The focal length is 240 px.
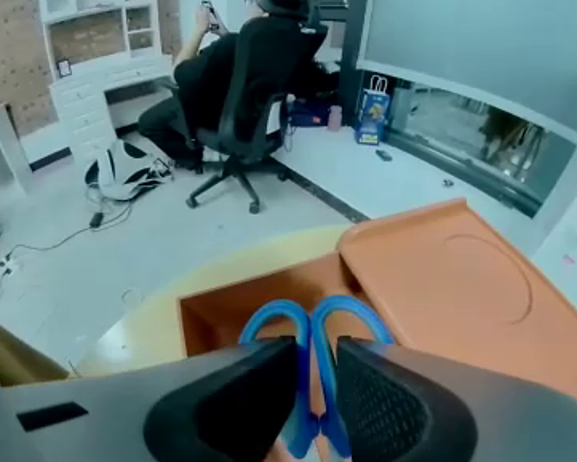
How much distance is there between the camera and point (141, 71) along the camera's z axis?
5.376 ft

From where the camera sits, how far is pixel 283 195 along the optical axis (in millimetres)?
1505

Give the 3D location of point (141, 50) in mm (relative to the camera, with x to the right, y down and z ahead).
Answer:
(-1423, -1642, 1786)

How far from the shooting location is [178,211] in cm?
137.7

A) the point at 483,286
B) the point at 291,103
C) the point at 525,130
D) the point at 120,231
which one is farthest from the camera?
the point at 291,103

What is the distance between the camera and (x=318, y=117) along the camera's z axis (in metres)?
1.37

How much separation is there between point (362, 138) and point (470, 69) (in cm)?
64.0

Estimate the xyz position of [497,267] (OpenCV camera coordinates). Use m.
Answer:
(0.154, 0.030, 0.140)

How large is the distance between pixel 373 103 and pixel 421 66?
0.32 meters

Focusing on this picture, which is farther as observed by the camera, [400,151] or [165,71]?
[165,71]

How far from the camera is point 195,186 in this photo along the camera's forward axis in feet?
5.06

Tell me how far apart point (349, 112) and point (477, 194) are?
87.2 cm

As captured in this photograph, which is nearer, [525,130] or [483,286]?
[483,286]

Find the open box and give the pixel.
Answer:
(227, 307)

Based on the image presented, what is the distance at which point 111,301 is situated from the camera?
96.7cm

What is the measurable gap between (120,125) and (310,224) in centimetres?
228.8

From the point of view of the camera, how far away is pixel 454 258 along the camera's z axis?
0.15 meters

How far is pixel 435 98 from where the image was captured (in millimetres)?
1082
